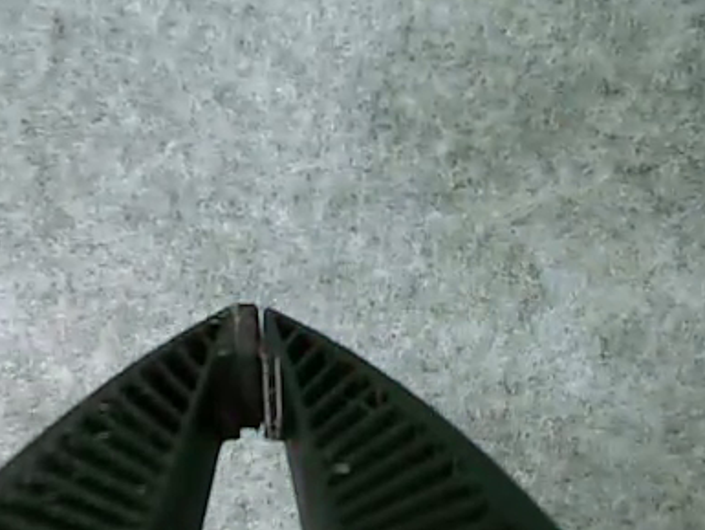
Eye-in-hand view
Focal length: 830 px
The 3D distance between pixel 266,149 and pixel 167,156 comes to 2.1 cm.
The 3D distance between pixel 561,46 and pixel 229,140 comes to 7.1 cm.
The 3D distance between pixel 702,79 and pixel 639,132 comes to 1.6 cm.
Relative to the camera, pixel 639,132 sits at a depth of 17.8 cm.
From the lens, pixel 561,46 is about 17.2 cm away.
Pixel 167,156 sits 17.5 cm from the camera.
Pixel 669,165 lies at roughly 18.0 cm from the camera.
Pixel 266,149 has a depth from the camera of 17.5 cm.
